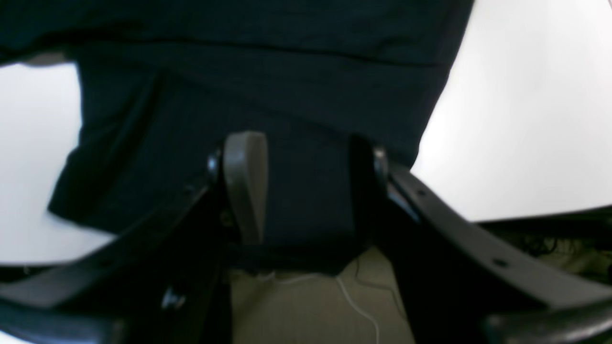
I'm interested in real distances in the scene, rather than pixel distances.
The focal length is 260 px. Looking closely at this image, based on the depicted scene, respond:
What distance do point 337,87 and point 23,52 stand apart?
202mm

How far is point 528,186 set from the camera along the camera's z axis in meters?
0.201

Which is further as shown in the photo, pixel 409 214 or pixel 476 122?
pixel 476 122

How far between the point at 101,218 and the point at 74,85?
3.42 inches

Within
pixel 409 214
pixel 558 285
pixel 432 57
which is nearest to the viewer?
pixel 558 285

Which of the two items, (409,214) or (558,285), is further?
(409,214)

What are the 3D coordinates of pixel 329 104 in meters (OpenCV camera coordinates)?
(0.016, -0.048, 0.186)

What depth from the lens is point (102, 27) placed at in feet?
0.550

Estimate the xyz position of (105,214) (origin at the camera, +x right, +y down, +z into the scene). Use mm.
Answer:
(-120, 25, 155)

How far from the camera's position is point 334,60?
193 mm

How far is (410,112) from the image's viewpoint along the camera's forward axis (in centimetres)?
19.5

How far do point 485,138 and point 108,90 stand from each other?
26.8 centimetres

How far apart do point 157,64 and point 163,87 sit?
0.65 inches

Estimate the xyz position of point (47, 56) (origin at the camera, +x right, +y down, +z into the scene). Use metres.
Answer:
(-0.166, -0.074, 0.164)

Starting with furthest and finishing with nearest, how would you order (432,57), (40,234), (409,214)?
(432,57) → (40,234) → (409,214)

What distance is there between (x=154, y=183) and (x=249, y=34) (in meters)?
0.119

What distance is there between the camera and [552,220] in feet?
0.686

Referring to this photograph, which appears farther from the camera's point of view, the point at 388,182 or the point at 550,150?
the point at 550,150

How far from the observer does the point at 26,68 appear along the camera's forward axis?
161 mm

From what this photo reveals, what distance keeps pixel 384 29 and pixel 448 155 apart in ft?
0.354

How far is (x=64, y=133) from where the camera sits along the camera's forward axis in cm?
16.0

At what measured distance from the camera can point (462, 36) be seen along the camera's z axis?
21.3cm

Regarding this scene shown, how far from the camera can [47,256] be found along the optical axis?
0.486 ft
